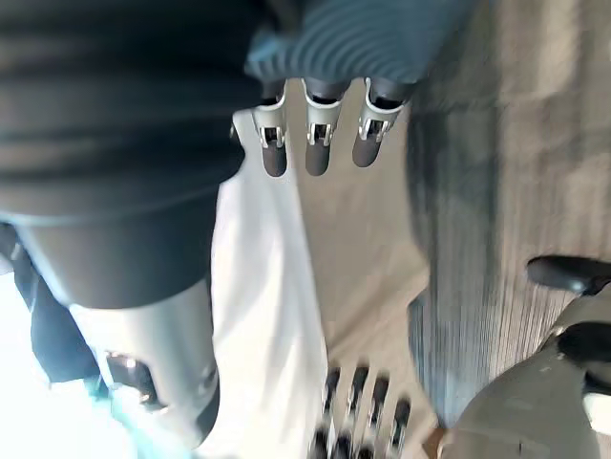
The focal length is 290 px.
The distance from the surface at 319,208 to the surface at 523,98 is 0.491 m.
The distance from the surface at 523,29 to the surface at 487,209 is 0.367 m.
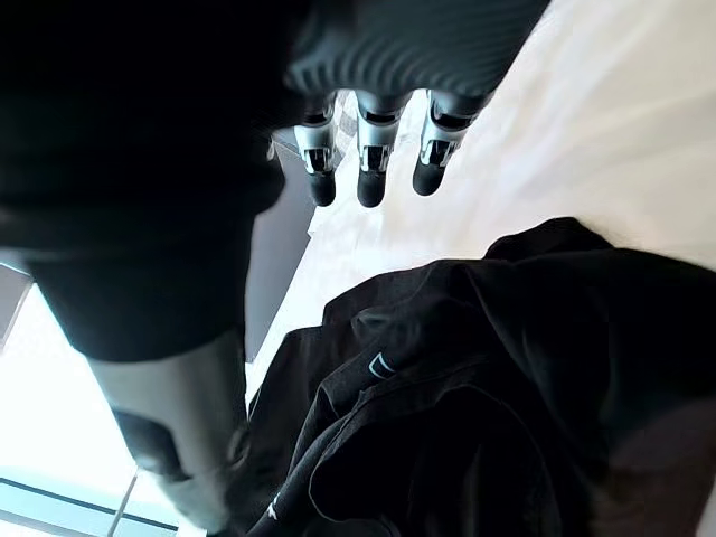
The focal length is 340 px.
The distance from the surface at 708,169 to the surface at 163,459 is 0.208 m.
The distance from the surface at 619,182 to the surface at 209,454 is 0.200 m.
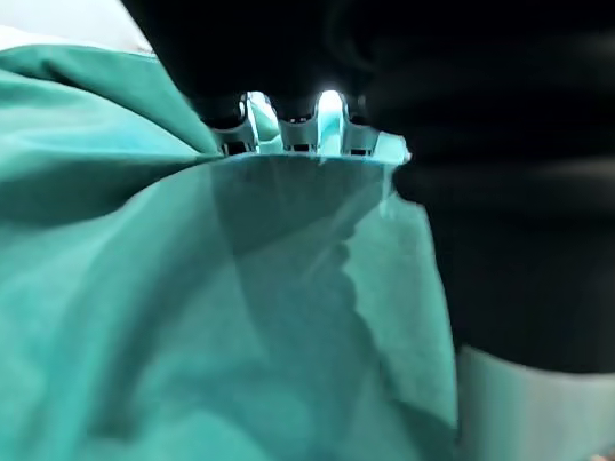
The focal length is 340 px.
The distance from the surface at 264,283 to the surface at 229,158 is 0.053 m.
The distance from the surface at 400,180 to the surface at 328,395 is 0.058 m.
